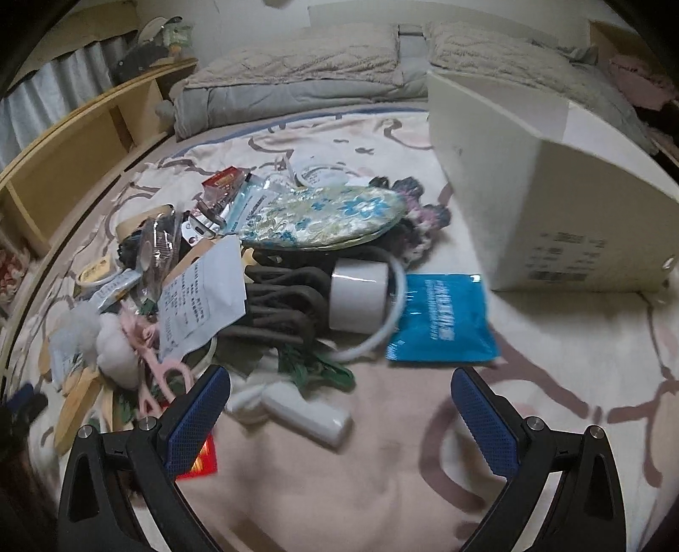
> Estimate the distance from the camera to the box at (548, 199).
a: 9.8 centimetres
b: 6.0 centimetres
a
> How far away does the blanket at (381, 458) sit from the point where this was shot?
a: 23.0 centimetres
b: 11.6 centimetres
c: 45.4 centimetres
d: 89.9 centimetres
b
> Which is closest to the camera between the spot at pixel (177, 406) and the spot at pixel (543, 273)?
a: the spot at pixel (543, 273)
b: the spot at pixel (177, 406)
b
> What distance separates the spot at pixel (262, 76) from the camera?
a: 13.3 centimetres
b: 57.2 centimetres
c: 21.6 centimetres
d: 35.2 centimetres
b
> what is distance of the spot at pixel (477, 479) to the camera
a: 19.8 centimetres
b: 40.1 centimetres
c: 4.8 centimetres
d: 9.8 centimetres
d
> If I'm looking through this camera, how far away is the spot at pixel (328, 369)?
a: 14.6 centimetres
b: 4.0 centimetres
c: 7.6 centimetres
a
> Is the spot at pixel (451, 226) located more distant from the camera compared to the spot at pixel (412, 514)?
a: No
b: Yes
b
